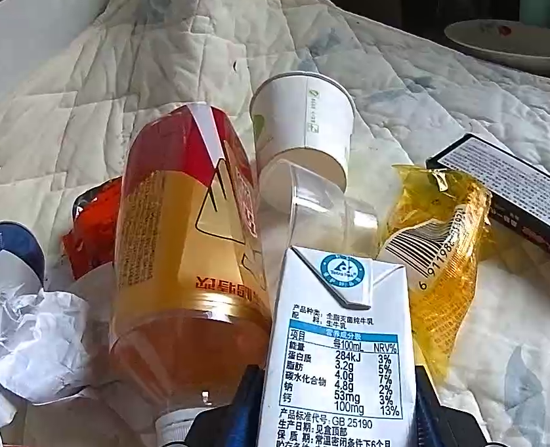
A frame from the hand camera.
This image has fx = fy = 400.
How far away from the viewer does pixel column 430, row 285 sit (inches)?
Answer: Somewhere near 6 inches.
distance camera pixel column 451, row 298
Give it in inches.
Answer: The depth is 6 inches.
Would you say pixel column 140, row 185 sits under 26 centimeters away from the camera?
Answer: Yes
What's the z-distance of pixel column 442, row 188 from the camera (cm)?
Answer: I'd say 18 centimeters.
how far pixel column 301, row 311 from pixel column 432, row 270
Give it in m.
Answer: Just about 0.06 meters.
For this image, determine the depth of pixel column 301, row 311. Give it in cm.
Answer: Close to 11 centimeters.
